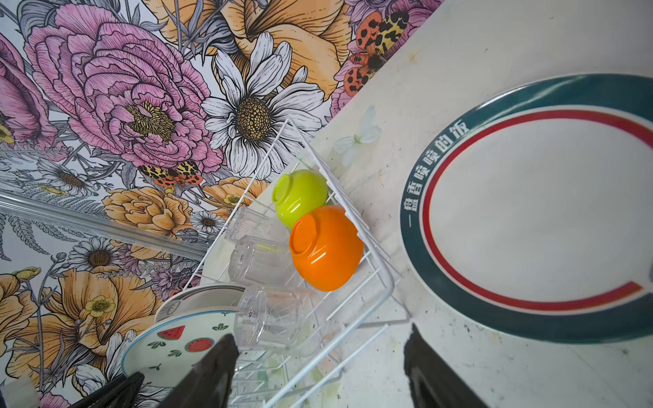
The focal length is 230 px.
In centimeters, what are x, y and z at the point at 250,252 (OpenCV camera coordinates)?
(-10.0, 4.9, 32.8)

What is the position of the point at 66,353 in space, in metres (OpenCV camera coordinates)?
(-0.679, 0.341, 0.609)

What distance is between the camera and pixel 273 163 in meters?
0.627

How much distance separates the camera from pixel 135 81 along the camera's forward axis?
44.6cm

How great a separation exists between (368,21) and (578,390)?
0.494m

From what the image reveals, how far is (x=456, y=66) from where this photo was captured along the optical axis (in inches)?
11.96

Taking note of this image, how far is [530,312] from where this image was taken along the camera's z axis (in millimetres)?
163

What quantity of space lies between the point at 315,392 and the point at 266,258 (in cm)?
17.8

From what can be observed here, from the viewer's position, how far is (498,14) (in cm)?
28.3

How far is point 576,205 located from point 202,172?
27.75 inches

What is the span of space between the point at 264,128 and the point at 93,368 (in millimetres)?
771

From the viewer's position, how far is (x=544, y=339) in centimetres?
14.6

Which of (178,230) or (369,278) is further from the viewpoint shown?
(178,230)

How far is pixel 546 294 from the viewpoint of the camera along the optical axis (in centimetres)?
16.4

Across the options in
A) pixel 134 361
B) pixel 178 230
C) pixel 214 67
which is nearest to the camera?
pixel 134 361

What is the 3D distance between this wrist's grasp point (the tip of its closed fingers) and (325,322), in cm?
25.0

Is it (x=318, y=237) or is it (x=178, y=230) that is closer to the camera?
(x=318, y=237)

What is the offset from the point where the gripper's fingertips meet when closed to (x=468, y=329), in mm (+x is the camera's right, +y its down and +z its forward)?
(133, 44, 109)

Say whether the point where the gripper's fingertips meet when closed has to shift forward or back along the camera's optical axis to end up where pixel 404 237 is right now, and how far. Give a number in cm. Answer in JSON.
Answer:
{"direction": "forward", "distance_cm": 14.7}

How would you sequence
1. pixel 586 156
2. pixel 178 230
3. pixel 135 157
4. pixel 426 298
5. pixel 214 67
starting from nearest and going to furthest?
pixel 586 156
pixel 426 298
pixel 214 67
pixel 135 157
pixel 178 230

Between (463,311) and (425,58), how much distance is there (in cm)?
34.6

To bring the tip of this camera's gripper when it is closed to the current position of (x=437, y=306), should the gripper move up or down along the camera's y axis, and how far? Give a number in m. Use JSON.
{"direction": "down", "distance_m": 0.034}

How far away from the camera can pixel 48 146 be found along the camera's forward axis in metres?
0.543

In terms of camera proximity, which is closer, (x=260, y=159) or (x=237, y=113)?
(x=237, y=113)

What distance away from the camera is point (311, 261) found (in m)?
0.274

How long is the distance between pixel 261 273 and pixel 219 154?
38.6 cm

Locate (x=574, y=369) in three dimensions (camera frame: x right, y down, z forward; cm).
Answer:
(17.1, 9.6, 15.3)
